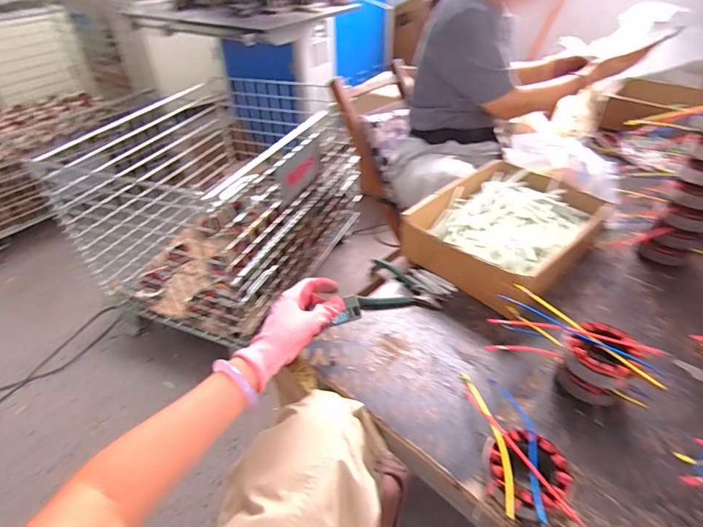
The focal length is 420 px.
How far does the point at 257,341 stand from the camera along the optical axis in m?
0.480

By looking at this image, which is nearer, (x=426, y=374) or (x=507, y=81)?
(x=426, y=374)

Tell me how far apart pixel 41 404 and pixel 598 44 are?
213.0 centimetres

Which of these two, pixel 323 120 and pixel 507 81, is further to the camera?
pixel 323 120

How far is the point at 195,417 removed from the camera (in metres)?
0.422

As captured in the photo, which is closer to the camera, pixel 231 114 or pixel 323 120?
pixel 323 120

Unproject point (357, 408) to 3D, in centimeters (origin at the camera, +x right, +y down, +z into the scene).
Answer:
(0.7, 18.2, 51.9)

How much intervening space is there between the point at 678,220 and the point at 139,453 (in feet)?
2.792

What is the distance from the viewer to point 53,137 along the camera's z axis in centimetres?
181.1

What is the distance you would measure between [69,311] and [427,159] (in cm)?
133.4

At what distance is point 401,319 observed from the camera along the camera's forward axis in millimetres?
663

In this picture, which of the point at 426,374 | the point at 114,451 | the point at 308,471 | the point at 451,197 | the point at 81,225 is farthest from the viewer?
the point at 81,225

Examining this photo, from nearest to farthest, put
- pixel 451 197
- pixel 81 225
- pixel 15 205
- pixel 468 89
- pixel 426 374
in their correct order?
pixel 426 374 → pixel 451 197 → pixel 468 89 → pixel 81 225 → pixel 15 205

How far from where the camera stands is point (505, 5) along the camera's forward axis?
1.039 m

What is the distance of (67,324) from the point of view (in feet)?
4.693

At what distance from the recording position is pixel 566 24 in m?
1.731

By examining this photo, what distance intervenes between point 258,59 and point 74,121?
915 millimetres

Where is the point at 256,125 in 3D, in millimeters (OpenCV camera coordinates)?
(-370, -537, 1620)

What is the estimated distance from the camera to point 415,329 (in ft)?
2.113

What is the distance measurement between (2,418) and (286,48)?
1691mm

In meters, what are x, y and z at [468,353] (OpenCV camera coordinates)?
(0.170, 0.132, 0.606)

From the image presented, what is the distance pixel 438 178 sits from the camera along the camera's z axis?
3.099ft

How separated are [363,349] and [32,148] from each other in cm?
190.9
